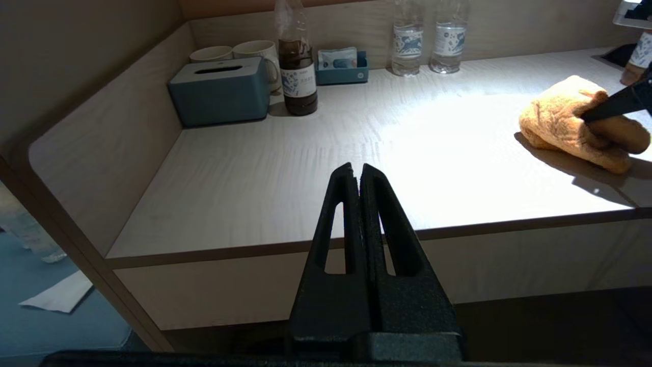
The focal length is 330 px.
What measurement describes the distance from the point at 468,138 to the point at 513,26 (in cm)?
40.9

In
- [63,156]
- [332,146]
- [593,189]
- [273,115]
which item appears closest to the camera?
[63,156]

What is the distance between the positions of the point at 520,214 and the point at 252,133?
441mm

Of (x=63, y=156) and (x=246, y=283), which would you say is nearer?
(x=63, y=156)

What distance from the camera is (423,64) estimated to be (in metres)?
0.783

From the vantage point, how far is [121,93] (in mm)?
454

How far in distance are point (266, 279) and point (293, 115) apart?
335 millimetres

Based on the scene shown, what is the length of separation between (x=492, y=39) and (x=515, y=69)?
0.096m

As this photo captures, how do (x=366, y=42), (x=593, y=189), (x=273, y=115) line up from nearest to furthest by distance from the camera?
(x=593, y=189) < (x=273, y=115) < (x=366, y=42)

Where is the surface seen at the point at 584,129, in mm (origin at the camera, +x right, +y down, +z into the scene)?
(327, -75, 416)

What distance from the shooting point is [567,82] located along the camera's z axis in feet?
1.460

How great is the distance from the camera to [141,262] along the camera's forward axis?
1.300 feet

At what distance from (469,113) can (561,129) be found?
17.4 centimetres

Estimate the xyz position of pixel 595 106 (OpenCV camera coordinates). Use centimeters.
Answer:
(33.0, -10.0, 40.2)

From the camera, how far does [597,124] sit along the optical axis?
406 mm

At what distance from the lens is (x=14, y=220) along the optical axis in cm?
66.9

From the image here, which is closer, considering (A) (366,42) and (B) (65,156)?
(B) (65,156)

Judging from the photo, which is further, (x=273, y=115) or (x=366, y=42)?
(x=366, y=42)

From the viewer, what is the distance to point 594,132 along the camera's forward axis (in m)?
0.415

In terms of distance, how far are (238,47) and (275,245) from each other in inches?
19.95

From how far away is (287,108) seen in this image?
2.100ft

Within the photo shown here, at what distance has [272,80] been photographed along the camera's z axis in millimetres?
711

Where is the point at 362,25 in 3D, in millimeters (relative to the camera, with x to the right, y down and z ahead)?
(80, -357, 726)
